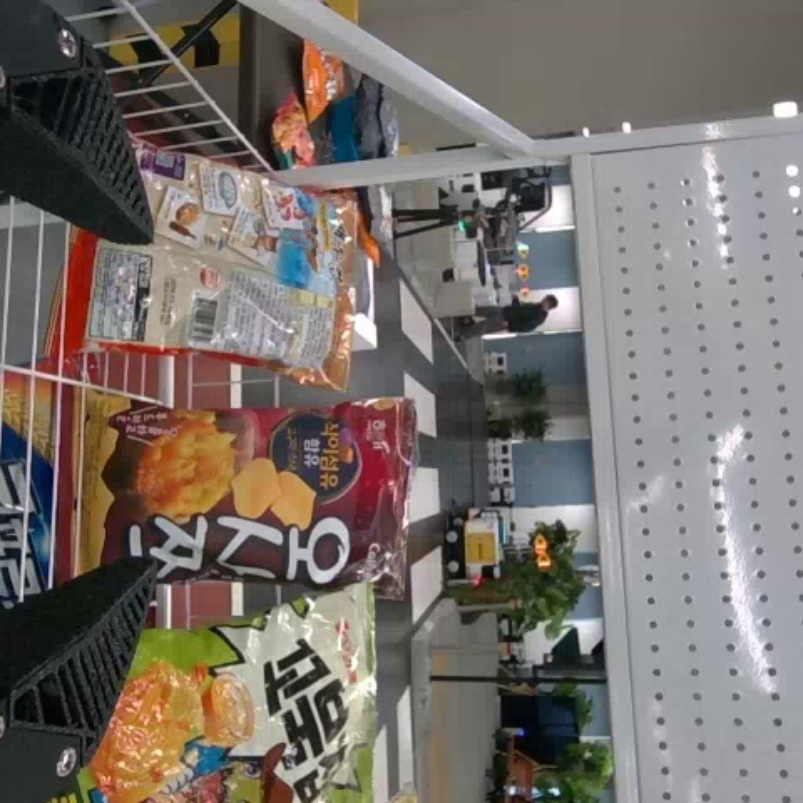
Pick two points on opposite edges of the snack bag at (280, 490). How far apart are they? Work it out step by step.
True span: about 22.7 cm
Endpoints: (84, 476), (406, 499)
Apparent span = sqrt((406 - 84)^2 + (499 - 476)^2) = 323 px
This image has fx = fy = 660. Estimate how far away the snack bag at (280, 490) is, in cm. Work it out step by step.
Depth = focal length * true span / apparent span = 660 * 22.7 / 323 = 46.4 cm
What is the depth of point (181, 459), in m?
0.440
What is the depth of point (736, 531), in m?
0.450
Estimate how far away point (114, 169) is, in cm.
13.0
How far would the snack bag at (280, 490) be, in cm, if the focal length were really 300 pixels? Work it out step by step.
Depth = focal length * true span / apparent span = 300 * 22.7 / 323 = 21.1 cm
